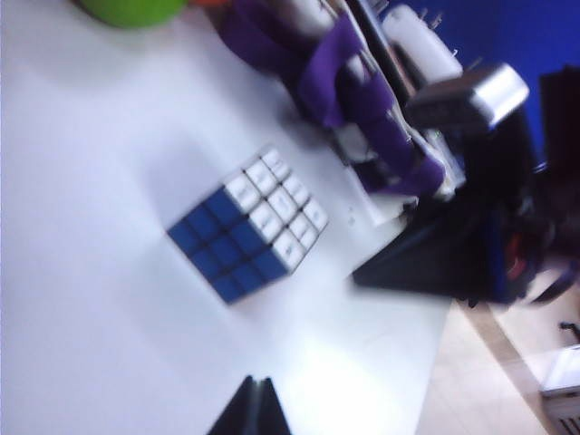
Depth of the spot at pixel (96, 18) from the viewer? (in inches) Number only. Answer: 10.2
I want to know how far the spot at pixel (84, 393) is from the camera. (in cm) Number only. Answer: 17.0
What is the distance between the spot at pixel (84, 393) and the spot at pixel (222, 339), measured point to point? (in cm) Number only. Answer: 7.4
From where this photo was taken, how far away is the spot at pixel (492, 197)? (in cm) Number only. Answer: 23.8
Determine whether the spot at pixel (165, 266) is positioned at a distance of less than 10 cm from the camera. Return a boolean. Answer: false
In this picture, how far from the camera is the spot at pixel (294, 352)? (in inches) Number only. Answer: 10.3
